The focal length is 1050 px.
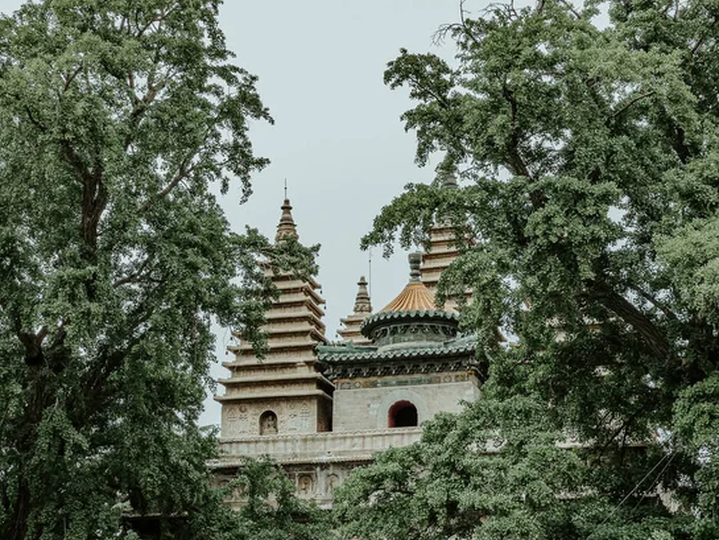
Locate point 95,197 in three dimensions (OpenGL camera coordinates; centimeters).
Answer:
(-406, 112, -1615)

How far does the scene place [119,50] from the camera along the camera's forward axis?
1533 centimetres

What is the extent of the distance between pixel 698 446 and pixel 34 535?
9400 millimetres

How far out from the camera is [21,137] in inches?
579

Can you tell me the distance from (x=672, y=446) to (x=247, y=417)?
663 inches

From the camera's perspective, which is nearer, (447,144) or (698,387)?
(698,387)

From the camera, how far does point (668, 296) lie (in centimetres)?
1516

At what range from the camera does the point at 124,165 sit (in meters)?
14.8

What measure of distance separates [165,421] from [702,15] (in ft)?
34.1

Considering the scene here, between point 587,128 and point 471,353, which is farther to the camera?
point 471,353

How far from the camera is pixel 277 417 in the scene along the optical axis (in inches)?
1168

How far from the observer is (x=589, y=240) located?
45.6 ft

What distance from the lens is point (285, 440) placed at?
25539 mm

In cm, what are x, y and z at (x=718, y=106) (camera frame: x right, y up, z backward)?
(560, 255, -1640)

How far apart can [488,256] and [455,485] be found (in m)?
3.11

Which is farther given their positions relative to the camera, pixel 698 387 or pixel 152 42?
pixel 152 42

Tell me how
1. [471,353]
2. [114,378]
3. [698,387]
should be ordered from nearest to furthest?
[698,387] < [114,378] < [471,353]

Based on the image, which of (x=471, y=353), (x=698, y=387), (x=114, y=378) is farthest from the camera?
(x=471, y=353)

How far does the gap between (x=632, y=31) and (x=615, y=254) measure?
11.5 feet

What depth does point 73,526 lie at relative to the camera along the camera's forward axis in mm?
14800

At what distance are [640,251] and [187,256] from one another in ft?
21.4

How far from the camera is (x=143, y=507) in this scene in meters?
17.1

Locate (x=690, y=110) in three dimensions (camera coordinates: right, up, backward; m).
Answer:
(4.46, 2.15, -14.18)
